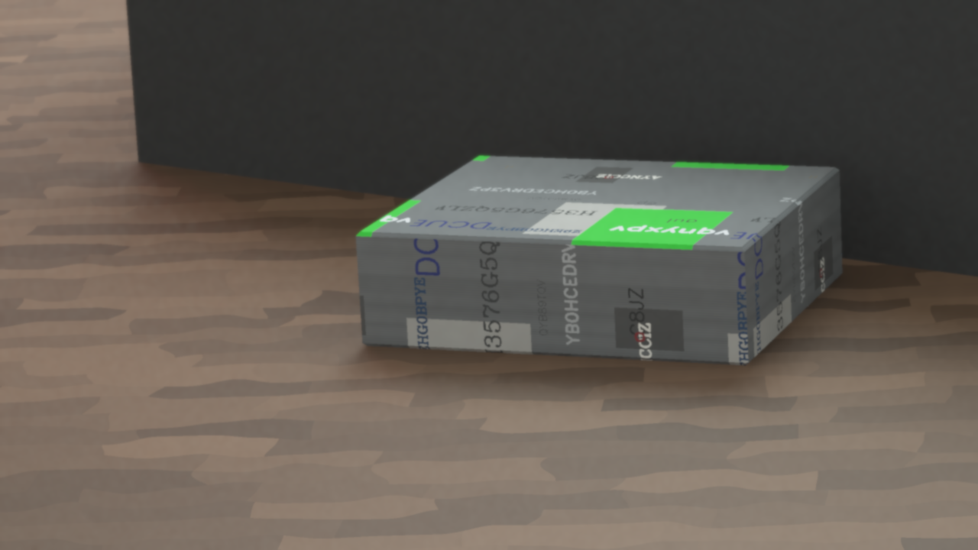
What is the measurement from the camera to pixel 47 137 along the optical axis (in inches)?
39.81

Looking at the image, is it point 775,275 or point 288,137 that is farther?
point 288,137

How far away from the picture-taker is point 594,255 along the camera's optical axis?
2.512 feet

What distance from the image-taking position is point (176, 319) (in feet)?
2.687

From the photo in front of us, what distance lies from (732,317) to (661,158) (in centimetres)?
11.5

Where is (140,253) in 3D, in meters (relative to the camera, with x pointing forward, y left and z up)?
(0.880, 0.082, 0.005)

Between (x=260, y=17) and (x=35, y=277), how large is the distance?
0.361 feet

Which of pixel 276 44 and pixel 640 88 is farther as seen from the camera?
pixel 276 44

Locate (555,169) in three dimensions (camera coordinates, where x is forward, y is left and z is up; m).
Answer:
(0.830, -0.015, 0.023)

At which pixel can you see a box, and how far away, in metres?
(602, 259), 0.765 metres

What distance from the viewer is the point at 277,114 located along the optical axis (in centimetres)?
94.1

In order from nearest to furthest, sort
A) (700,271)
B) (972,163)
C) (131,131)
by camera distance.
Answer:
(700,271) < (972,163) < (131,131)

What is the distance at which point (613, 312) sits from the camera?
0.767 metres

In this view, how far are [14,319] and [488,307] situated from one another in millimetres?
116

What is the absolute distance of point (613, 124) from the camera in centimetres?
87.4

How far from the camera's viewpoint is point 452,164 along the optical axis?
908 millimetres

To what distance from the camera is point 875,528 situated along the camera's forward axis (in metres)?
0.656

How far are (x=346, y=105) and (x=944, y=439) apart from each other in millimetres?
262
